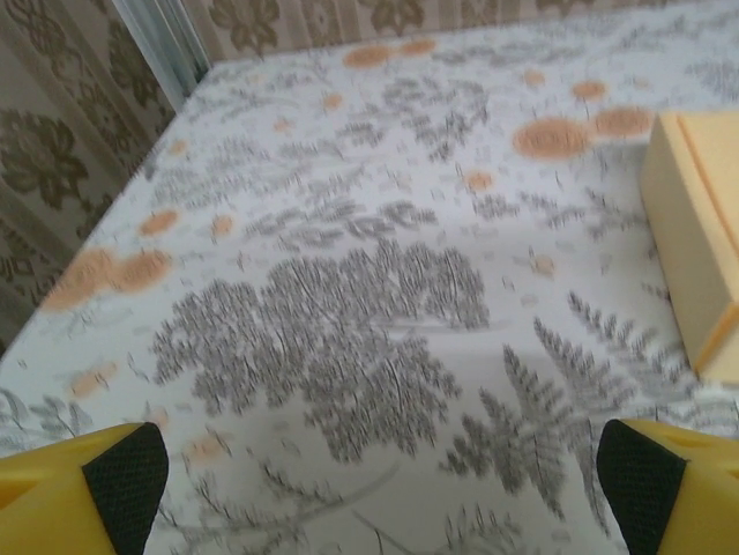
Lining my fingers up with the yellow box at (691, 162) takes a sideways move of 0.12m to the right.
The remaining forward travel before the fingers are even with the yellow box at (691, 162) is 0.10m.
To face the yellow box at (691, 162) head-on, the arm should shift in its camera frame up.
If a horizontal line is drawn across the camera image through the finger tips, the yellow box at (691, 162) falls above it.
